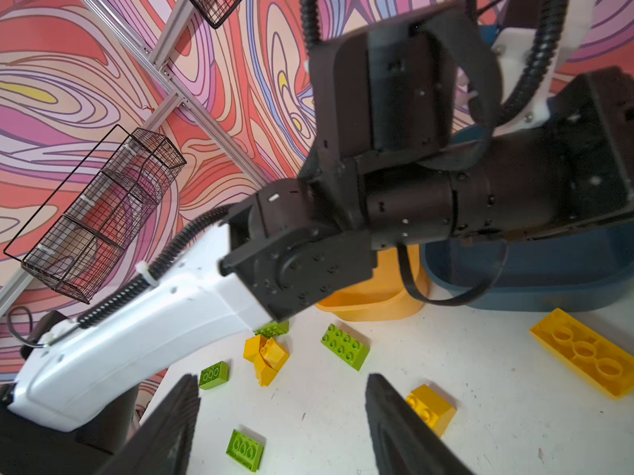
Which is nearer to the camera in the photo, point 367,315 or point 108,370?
point 108,370

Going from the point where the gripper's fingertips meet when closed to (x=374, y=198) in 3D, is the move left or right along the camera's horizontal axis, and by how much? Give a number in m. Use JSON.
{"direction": "right", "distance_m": 0.048}

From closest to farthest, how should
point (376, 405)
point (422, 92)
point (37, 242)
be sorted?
point (376, 405) < point (422, 92) < point (37, 242)

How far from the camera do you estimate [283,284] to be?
146 mm

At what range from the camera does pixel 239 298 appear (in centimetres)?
14.7

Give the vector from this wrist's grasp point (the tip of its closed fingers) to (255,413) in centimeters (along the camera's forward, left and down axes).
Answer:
(32.9, 8.6, 21.7)

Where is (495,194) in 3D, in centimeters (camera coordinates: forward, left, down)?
(16.4, -9.7, -2.3)

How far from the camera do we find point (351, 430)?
0.33 meters

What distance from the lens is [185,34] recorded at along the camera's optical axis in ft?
1.93

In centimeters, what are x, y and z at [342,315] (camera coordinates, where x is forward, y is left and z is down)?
(39.0, -3.2, 10.4)

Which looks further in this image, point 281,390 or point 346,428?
point 281,390

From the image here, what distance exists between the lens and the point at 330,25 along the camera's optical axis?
0.48 metres

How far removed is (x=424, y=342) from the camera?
1.134ft

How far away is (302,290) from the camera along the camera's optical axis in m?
0.15

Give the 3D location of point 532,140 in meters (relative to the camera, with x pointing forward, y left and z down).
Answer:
(0.168, -0.118, -0.051)

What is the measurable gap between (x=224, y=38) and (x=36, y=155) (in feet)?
1.56

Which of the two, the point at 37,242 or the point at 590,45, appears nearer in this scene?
the point at 590,45

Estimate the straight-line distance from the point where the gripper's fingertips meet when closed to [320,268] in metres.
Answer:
0.07

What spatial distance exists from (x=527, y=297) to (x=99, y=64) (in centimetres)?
90.6

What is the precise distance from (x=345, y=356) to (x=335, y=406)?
0.06m

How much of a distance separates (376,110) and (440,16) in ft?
0.12

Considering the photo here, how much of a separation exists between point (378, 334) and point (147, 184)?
641 mm

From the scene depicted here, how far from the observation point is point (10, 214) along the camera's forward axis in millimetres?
462

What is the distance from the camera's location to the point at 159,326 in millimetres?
149

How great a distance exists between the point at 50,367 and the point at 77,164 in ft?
1.99

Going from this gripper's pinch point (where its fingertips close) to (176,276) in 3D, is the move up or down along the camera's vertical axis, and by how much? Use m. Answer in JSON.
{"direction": "up", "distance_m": 0.027}

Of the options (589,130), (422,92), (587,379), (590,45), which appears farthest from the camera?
(590,45)
